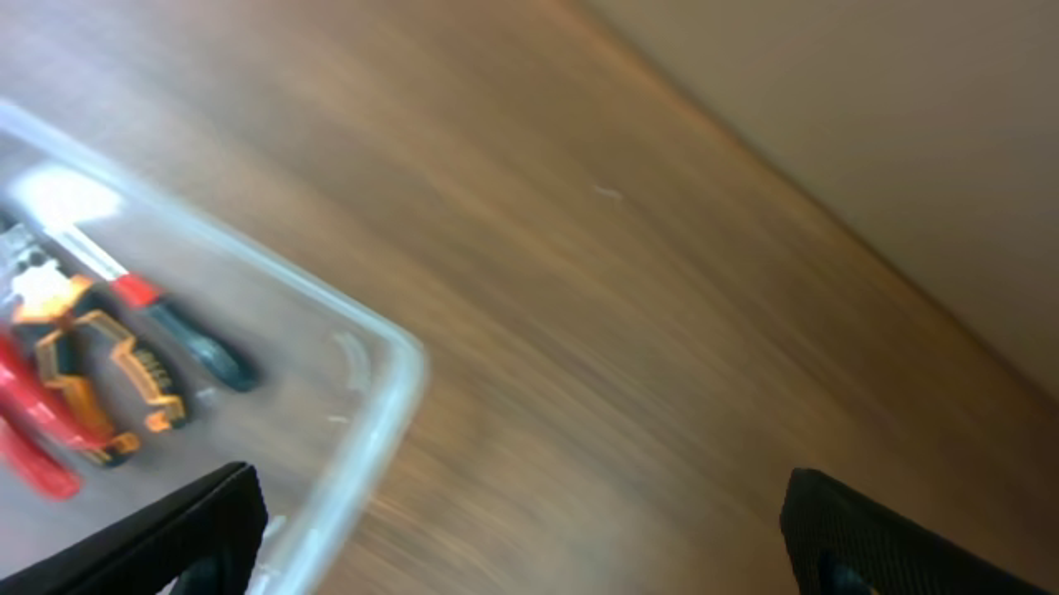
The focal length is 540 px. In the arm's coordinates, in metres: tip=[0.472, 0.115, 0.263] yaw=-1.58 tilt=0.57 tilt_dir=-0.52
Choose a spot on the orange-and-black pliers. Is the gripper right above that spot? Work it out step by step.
Orange-and-black pliers: at (63, 311)
Going straight down, the gripper lands at: (402, 371)
Error right in the image ≈ -0.187 m
Error up in the image ≈ 0.036 m
Image right, in the arm's axes = (cos(yaw), sin(yaw)) = (cos(-1.58), sin(-1.58)) = (-0.009, -1.000)
Image up, in the arm's axes = (-sin(yaw), cos(yaw)) = (1.000, -0.009)
Move = error right * image right + error up * image up = -0.187 * (-0.009, -1.000) + 0.036 * (1.000, -0.009) = (0.038, 0.187) m
New position = tip + move = (0.472, 0.115) + (0.038, 0.187) = (0.510, 0.302) m
Distance to move = sqrt(0.038^2 + 0.187^2) = 0.191 m
Lined up (within 0.02 m)? 0.191 >= 0.02, so no
